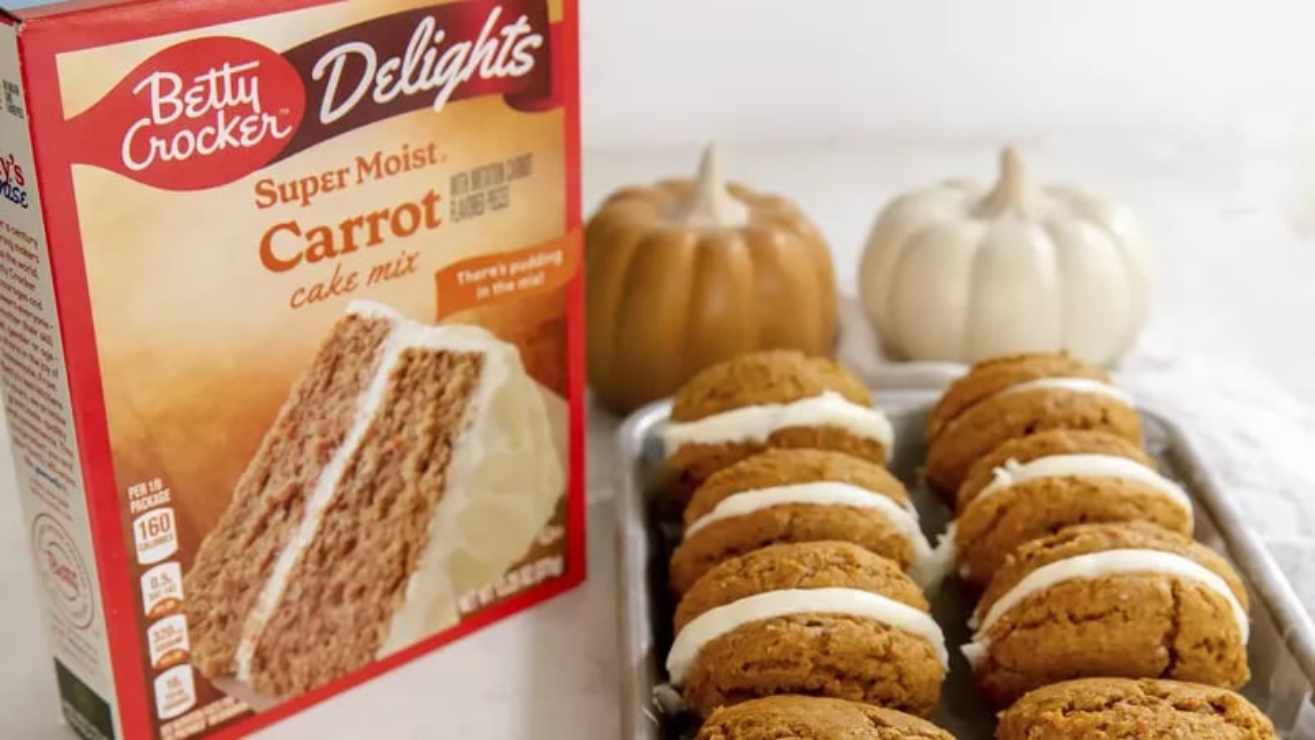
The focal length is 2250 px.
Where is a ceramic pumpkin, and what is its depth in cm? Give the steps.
Location: (1006, 270)
Opposite edges: (858, 270), (1148, 273)
Apparent size = √((1148 - 858)² + (273 - 270)²) = 290 px
True size ≈ 10.1 cm
Distance = focal length · true size / apparent size = 2250 · 10.1 / 290 = 78.4 cm
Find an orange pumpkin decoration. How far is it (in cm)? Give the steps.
Location: (697, 283)
Opposite edges: (589, 319), (825, 244)
Apparent size = √((825 - 589)² + (319 - 244)²) = 248 px
True size ≈ 8.4 cm
Distance = focal length · true size / apparent size = 2250 · 8.4 / 248 = 76.2 cm
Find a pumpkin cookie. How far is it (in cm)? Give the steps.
Location: (1108, 610)
Opposite edges: (973, 624), (1246, 601)
Apparent size = √((1246 - 973)² + (624 - 601)²) = 274 px
True size ≈ 7.0 cm
Distance = focal length · true size / apparent size = 2250 · 7.0 / 274 = 57.5 cm
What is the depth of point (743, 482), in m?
0.628
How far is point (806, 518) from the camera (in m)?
0.612
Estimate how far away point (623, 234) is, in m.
0.767
